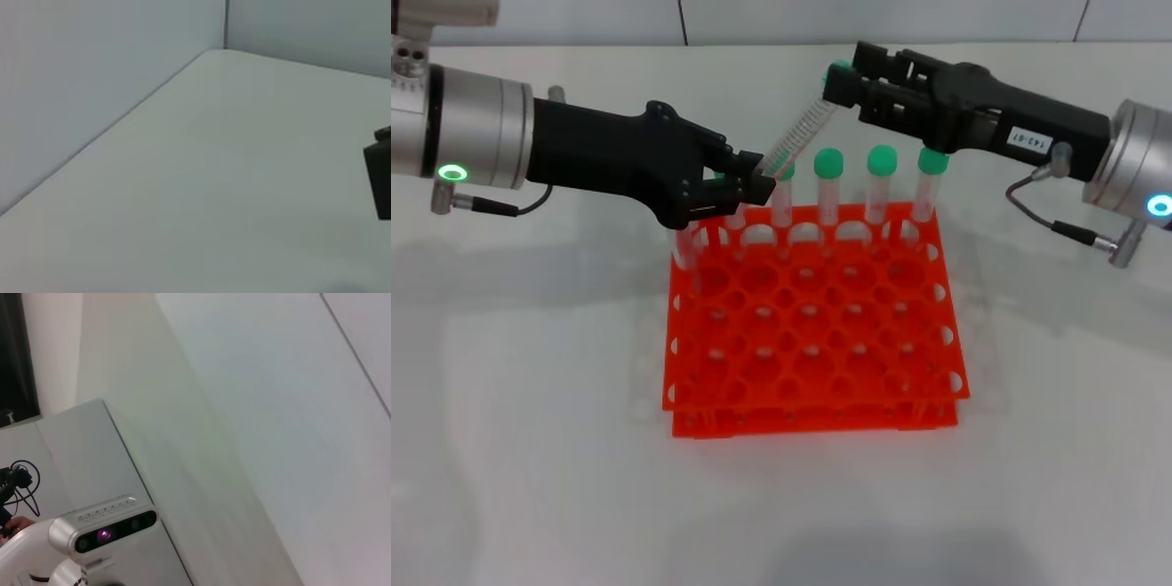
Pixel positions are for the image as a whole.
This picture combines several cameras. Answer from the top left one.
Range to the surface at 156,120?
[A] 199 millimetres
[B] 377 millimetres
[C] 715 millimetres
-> [C] 715 millimetres
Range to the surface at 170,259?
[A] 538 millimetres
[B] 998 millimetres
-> [A] 538 millimetres
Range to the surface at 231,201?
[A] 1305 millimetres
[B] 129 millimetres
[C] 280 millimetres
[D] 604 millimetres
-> [D] 604 millimetres
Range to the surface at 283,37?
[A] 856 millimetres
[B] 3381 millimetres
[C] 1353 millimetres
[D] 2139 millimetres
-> [A] 856 millimetres
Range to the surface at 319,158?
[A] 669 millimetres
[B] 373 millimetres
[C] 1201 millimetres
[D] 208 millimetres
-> [A] 669 millimetres
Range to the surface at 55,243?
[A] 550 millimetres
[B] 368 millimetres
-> [A] 550 millimetres
